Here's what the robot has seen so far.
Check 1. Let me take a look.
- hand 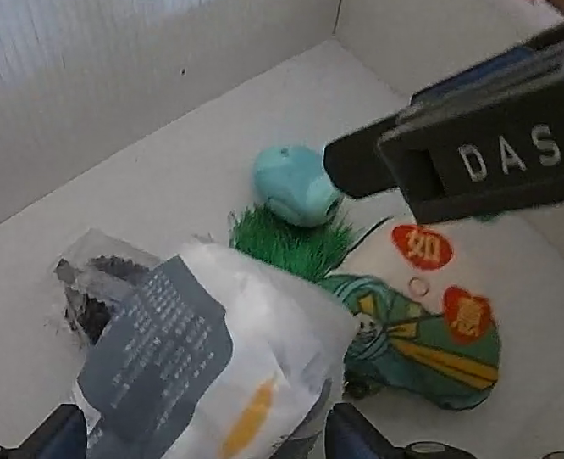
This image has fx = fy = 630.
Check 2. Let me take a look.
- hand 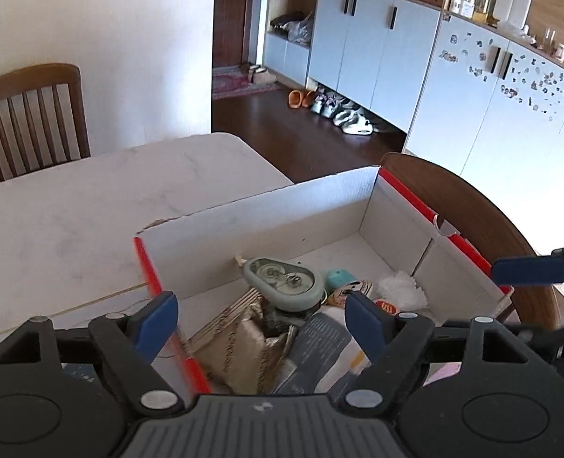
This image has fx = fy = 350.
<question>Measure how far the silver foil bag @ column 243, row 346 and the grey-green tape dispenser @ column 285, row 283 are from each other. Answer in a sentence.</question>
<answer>In the real scene, the silver foil bag @ column 243, row 346 and the grey-green tape dispenser @ column 285, row 283 are separated by 71 millimetres, point to point.</answer>
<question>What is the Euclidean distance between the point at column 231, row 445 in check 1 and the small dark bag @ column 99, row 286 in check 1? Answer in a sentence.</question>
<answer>The distance separating the point at column 231, row 445 in check 1 and the small dark bag @ column 99, row 286 in check 1 is roughly 85 millimetres.</answer>
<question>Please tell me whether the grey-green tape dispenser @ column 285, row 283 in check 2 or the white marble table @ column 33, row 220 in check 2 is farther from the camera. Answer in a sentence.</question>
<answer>When the grey-green tape dispenser @ column 285, row 283 in check 2 and the white marble table @ column 33, row 220 in check 2 are compared by camera distance, the farther is the white marble table.</answer>
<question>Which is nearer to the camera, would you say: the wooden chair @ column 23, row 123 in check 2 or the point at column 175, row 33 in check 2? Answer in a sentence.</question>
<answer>In the comparison between the wooden chair @ column 23, row 123 in check 2 and the point at column 175, row 33 in check 2, the closer to the camera is the wooden chair @ column 23, row 123 in check 2.</answer>
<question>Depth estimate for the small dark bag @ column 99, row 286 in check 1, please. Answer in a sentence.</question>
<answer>Measured from the camera, the small dark bag @ column 99, row 286 in check 1 is 205 millimetres away.</answer>
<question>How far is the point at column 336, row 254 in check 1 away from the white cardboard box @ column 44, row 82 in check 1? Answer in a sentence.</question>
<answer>distance from the point at column 336, row 254 in check 1 to the white cardboard box @ column 44, row 82 in check 1 is roughly 133 millimetres</answer>
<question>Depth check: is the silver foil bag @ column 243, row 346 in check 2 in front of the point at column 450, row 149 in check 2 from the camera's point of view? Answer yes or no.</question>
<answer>Yes.</answer>
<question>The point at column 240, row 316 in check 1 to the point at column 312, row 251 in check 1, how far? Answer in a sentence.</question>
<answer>Going straight from the point at column 240, row 316 in check 1 to the point at column 312, row 251 in check 1 covers 102 millimetres.</answer>
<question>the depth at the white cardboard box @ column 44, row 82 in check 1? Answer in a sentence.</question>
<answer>In camera coordinates, the white cardboard box @ column 44, row 82 in check 1 has a depth of 219 millimetres.</answer>
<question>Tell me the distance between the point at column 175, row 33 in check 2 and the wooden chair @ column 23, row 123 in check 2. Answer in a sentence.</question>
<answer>The real-world distance between the point at column 175, row 33 in check 2 and the wooden chair @ column 23, row 123 in check 2 is approximately 621 millimetres.</answer>
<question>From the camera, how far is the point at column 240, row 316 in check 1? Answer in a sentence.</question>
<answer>The point at column 240, row 316 in check 1 lies at roughly 157 millimetres from the camera.</answer>
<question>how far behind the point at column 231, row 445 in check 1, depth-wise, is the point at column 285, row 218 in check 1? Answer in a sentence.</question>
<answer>The front-to-back separation from the point at column 231, row 445 in check 1 back to the point at column 285, row 218 in check 1 is 114 millimetres.</answer>
